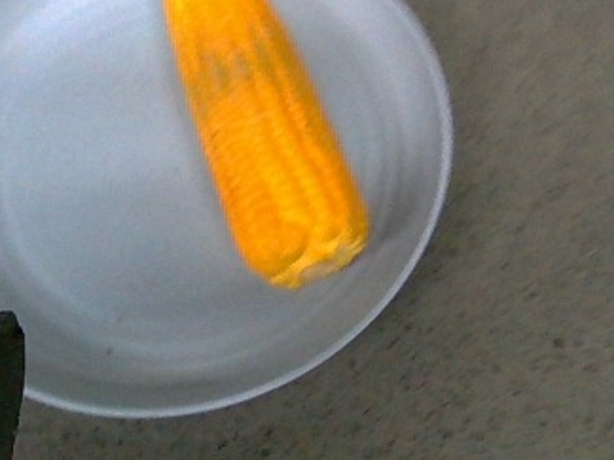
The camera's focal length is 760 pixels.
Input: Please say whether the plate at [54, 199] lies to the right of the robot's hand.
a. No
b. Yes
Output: a
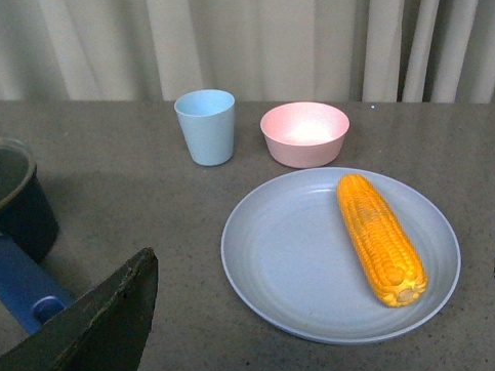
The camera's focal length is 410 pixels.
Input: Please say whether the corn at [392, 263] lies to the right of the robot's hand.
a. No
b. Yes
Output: b
